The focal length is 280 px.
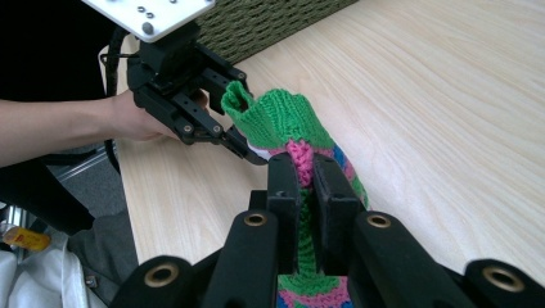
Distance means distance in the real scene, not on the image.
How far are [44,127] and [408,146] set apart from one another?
14.66 inches

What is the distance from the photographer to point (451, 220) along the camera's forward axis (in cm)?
22.3

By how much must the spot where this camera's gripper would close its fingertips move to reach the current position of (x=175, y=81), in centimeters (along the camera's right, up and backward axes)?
(-8.9, 6.7, -11.9)

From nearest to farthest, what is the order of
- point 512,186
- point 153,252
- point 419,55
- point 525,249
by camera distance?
1. point 525,249
2. point 512,186
3. point 153,252
4. point 419,55

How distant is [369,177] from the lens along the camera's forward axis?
0.852 ft

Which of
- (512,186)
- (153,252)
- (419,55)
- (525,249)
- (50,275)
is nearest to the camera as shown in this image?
(525,249)

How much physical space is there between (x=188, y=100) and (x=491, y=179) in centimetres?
26.0

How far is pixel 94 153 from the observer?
1338 millimetres

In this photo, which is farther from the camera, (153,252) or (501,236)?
(153,252)

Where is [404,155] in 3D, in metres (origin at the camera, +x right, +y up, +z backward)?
(0.124, -0.002, -0.262)

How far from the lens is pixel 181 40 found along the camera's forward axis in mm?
217

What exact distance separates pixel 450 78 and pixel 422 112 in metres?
0.06

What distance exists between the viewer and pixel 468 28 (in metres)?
0.33

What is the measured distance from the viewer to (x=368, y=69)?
0.33 metres

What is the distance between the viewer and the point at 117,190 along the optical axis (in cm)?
118.6

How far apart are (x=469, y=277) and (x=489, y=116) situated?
276mm

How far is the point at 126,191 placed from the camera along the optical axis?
1.053 feet

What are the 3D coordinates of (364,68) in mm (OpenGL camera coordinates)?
(111, 103, -335)

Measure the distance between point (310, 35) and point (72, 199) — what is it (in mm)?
521

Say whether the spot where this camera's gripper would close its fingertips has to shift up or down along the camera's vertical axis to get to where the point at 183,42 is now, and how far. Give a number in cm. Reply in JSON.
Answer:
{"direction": "up", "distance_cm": 9.3}

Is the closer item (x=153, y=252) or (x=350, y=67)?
(x=153, y=252)

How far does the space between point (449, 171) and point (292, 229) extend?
0.23 m

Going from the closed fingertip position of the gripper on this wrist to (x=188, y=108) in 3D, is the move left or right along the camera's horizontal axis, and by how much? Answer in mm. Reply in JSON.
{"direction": "left", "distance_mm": 76}

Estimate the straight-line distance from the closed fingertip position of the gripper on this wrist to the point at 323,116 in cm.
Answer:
21.1

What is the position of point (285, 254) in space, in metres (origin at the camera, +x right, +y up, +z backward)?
(0.004, -0.027, -0.075)

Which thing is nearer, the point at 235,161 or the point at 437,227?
the point at 437,227

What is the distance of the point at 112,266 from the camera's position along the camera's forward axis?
1.246 feet
